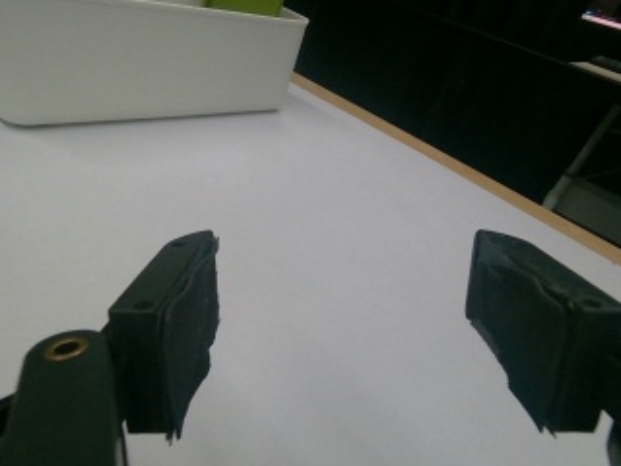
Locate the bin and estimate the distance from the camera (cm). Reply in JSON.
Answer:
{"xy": [129, 59], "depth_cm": 31.5}

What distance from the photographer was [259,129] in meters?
0.412

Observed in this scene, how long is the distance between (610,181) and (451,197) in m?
1.650

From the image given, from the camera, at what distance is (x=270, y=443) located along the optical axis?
0.163 meters

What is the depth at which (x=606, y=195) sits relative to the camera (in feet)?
5.058

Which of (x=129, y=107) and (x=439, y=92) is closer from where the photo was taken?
(x=129, y=107)

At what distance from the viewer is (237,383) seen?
181 mm

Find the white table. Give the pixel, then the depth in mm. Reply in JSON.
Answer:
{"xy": [303, 195], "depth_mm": 329}

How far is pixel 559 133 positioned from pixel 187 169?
1.786m

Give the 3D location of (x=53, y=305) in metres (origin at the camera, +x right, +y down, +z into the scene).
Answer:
(-0.117, 0.033, 0.189)

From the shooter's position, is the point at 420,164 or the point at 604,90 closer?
the point at 420,164

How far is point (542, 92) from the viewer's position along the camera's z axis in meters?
1.652

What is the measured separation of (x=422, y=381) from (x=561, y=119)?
71.25 inches

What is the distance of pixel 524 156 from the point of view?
181.4 cm

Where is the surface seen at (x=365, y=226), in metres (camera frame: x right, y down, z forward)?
(0.041, -0.005, 0.315)

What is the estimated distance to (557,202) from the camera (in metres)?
1.605

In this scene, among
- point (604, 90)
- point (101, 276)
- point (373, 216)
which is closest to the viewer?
point (101, 276)

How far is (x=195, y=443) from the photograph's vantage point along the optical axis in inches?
6.14
